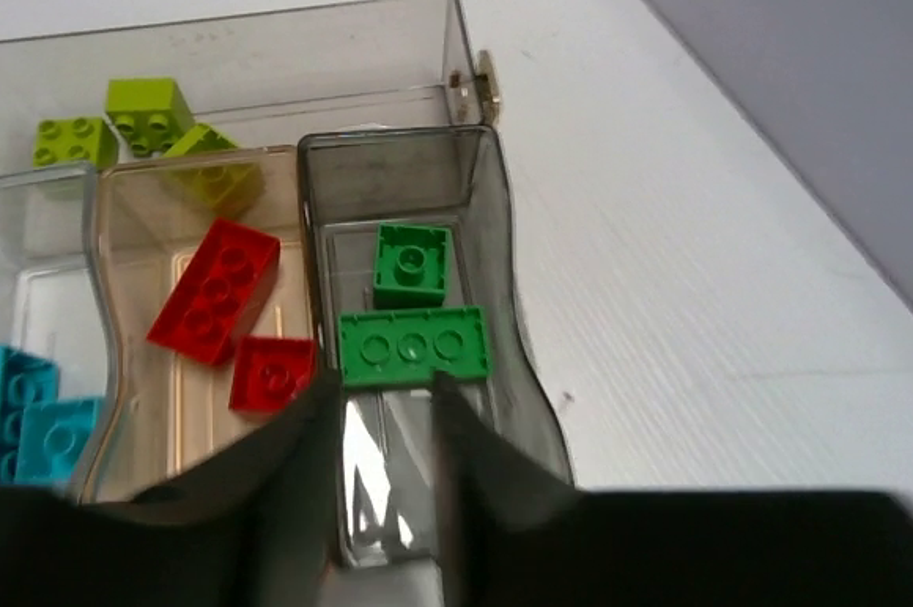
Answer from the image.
(1) As the camera sees it, are both 'the gripper isn't left of the red lego at column 216, row 301' and 'the red lego at column 216, row 301 isn't right of the gripper' true?
A) yes
B) no
Solution: A) yes
(2) If I stand where the camera is, which way do I move my hand to go from the green brick at column 388, row 348 to the red lego at column 216, row 301, left or right?
A) left
B) right
Solution: A) left
